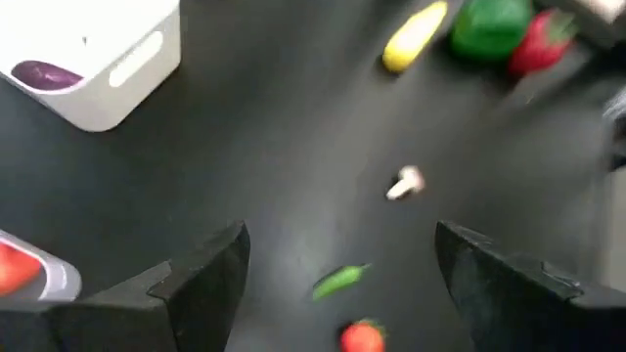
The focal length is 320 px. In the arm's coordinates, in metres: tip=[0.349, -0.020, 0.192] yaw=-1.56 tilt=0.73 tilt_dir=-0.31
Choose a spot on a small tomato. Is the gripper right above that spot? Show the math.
Small tomato: pixel (363, 337)
Spot straight below the gripper: (268, 268)
Offset right in the image ≈ 0.078 m
Offset up in the image ≈ -0.058 m
Image right, in the arm's axes = (cos(yaw), sin(yaw)) = (cos(-1.56), sin(-1.56)) = (0.011, -1.000)
Image up, in the arm's axes = (-sin(yaw), cos(yaw)) = (1.000, 0.011)
Move = offset right · image right + offset up · image up = 0.078 · (0.011, -1.000) + (-0.058) · (1.000, 0.011) = (-0.057, -0.079) m
New position = tip + move = (0.349, -0.020) + (-0.057, -0.079) = (0.292, -0.099) m
Distance to move = √((-0.057)² + (-0.079)²) = 0.097 m
Lined up (within 0.02 m)? 0.097 ≥ 0.02, so no
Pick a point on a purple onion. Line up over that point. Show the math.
Purple onion: pixel (47, 73)
Spot straight below the gripper: (268, 268)
Offset right in the image ≈ -0.200 m
Offset up in the image ≈ 0.155 m
Image right, in the arm's axes = (cos(yaw), sin(yaw)) = (cos(-1.56), sin(-1.56)) = (0.011, -1.000)
Image up, in the arm's axes = (-sin(yaw), cos(yaw)) = (1.000, 0.011)
Move = offset right · image right + offset up · image up = -0.200 · (0.011, -1.000) + 0.155 · (1.000, 0.011) = (0.153, 0.202) m
New position = tip + move = (0.349, -0.020) + (0.153, 0.202) = (0.502, 0.182) m
Distance to move = √(0.153² + 0.202²) = 0.253 m
Lined up to begin with (within 0.02 m)? 0.253 ≥ 0.02, so no
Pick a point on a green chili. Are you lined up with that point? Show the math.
Green chili: pixel (340, 282)
Spot straight below the gripper: (268, 268)
Offset right in the image ≈ 0.064 m
Offset up in the image ≈ -0.013 m
Image right, in the arm's axes = (cos(yaw), sin(yaw)) = (cos(-1.56), sin(-1.56)) = (0.011, -1.000)
Image up, in the arm's axes = (-sin(yaw), cos(yaw)) = (1.000, 0.011)
Move = offset right · image right + offset up · image up = 0.064 · (0.011, -1.000) + (-0.013) · (1.000, 0.011) = (-0.012, -0.064) m
New position = tip + move = (0.349, -0.020) + (-0.012, -0.064) = (0.337, -0.084) m
Distance to move = √((-0.012)² + (-0.064)²) = 0.065 m
Lined up (within 0.02 m)? 0.065 ≥ 0.02, so no
